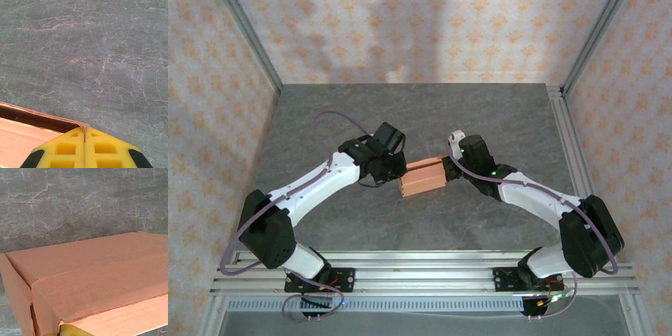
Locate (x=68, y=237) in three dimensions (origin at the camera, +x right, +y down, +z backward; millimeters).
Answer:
(-16, -14, -229)

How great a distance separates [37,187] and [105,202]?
2.85 inches

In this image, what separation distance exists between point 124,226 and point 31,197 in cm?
10.6

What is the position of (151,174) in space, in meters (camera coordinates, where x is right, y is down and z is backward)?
(0.073, -0.084, -0.264)

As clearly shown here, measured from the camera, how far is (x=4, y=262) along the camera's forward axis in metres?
0.177

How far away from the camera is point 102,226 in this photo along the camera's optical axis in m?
0.245

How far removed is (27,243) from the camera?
0.212 meters

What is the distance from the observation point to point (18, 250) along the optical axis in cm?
20.4

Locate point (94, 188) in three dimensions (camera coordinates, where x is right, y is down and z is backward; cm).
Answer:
(1.0, -6.3, -23.5)

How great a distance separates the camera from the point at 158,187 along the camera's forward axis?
0.271 metres

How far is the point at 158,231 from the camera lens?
0.919 feet

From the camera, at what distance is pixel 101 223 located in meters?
0.244

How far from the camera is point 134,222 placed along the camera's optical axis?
26.3cm

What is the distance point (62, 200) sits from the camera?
8.69 inches

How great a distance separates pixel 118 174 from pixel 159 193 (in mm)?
59

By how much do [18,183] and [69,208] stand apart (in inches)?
2.11

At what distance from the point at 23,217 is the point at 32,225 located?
0.038 ft
